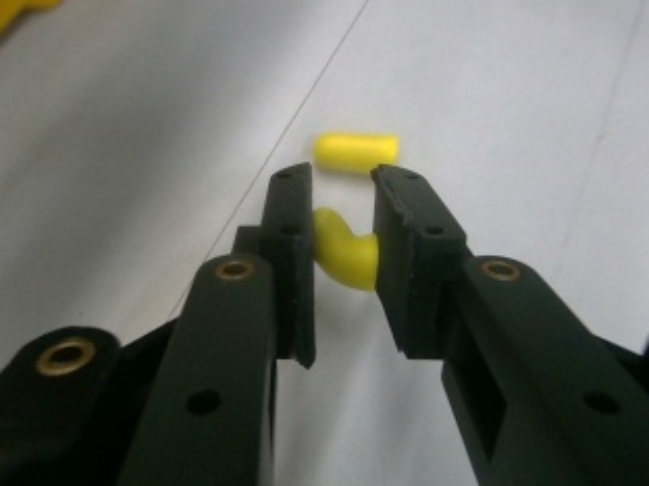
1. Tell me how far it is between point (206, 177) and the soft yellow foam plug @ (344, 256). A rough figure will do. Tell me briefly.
distance from point (206, 177) to the soft yellow foam plug @ (344, 256) is roughly 6 cm
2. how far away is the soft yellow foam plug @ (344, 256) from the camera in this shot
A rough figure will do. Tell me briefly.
Looking through the camera, the soft yellow foam plug @ (344, 256) is about 11 cm away.
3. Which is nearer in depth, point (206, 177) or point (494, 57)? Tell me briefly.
The nearer to the camera, of point (206, 177) and point (494, 57), is point (206, 177).
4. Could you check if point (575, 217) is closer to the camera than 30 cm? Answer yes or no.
Yes.
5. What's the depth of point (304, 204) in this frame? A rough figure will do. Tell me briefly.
Point (304, 204) is at a depth of 10 cm.
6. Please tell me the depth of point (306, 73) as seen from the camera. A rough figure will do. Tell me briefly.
From the lens, point (306, 73) is about 15 cm away.
